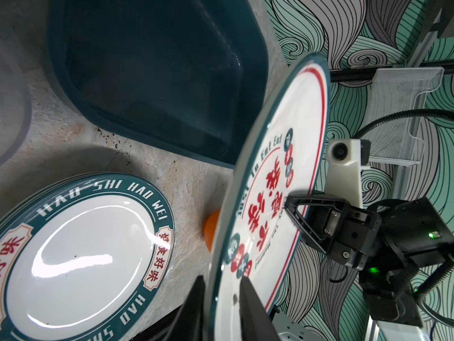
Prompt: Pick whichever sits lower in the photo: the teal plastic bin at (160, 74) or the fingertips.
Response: The fingertips

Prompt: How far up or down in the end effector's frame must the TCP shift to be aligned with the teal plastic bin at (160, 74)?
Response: 8.6cm up

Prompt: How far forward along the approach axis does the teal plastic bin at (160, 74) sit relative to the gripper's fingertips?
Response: 23.5cm

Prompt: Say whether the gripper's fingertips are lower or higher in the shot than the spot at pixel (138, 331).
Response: Higher

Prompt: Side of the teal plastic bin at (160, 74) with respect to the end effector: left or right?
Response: Left

